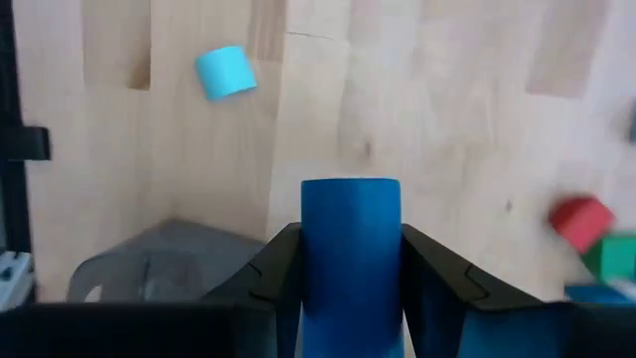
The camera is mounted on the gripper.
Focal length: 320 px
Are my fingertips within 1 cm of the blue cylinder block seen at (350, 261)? no
